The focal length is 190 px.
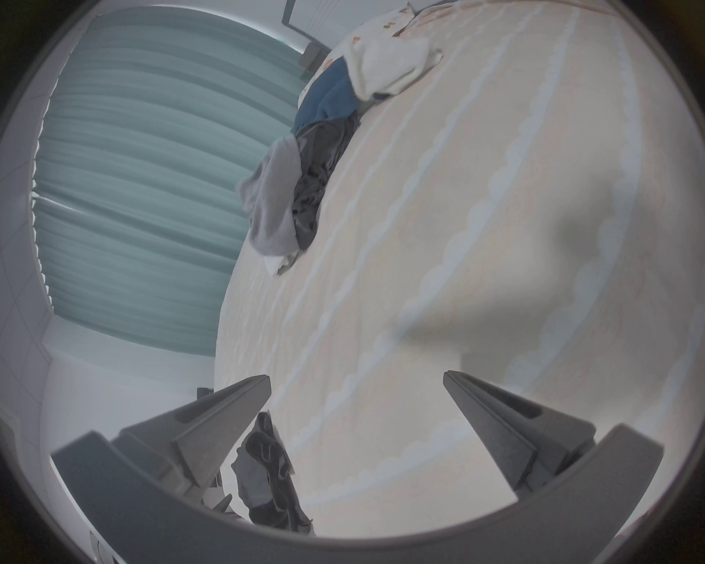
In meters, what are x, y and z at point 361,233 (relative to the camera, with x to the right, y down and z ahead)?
(0.010, -0.052, 0.198)

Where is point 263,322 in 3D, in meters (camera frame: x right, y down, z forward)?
(-0.190, 0.087, 0.379)

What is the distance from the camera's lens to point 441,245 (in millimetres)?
126

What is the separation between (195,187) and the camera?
1059 millimetres

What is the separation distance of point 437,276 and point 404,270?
28 millimetres

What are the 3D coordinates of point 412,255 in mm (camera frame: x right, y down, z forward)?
(47, -21, 144)

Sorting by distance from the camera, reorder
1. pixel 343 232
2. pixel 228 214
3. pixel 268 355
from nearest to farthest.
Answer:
pixel 343 232, pixel 268 355, pixel 228 214

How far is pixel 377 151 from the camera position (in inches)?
8.60

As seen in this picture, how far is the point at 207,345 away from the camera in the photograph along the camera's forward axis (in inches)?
80.01

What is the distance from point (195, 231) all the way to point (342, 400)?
1758mm

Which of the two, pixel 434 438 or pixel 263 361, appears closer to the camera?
pixel 434 438

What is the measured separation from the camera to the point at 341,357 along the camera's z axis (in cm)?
17.5

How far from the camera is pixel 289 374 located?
0.246 m

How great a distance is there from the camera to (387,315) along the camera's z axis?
0.148 meters

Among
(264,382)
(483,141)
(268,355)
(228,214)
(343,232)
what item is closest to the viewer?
(264,382)

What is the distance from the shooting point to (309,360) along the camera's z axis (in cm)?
21.6

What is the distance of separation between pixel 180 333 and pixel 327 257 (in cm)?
260.2

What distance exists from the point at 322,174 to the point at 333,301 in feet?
0.773

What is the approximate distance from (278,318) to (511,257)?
1.069 ft

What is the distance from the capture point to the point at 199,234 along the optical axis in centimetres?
128.3

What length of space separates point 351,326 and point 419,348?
0.073m

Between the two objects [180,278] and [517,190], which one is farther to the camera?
[180,278]

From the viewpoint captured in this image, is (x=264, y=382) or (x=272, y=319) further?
(x=272, y=319)
